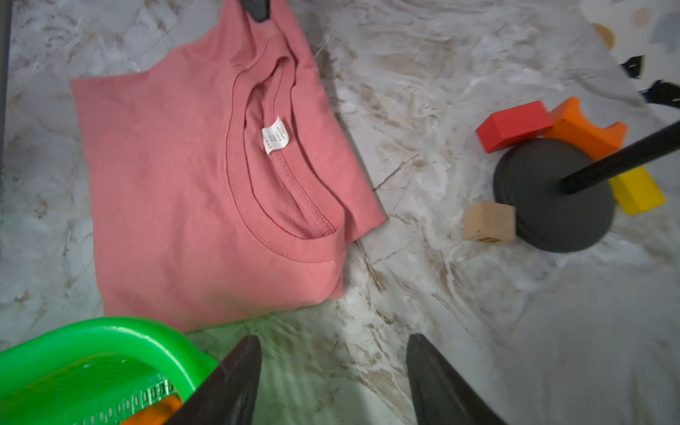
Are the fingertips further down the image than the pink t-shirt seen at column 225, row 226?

yes

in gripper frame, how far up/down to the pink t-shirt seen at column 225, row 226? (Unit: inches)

1.0 down

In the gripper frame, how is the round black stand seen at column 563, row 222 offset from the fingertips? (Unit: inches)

8.4 to the right / 0.8 down / 5.3 forward

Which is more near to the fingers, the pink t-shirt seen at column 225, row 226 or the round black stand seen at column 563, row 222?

pink t-shirt

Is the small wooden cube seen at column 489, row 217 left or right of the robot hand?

right

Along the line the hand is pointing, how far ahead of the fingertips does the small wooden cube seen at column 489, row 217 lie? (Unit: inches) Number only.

4.9

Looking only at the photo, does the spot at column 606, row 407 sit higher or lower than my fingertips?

lower

